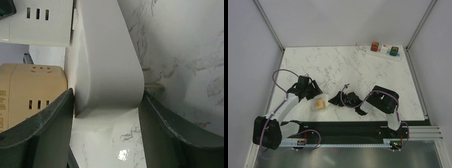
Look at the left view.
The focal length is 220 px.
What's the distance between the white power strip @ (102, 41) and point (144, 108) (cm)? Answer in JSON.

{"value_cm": 4.6}

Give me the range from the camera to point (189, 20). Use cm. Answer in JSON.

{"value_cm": 11.9}

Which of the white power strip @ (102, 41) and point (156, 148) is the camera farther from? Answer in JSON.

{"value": "white power strip @ (102, 41)"}

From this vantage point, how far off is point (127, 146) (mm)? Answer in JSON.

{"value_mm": 176}

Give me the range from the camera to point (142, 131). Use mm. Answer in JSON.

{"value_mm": 132}

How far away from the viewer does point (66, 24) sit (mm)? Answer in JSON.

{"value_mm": 159}

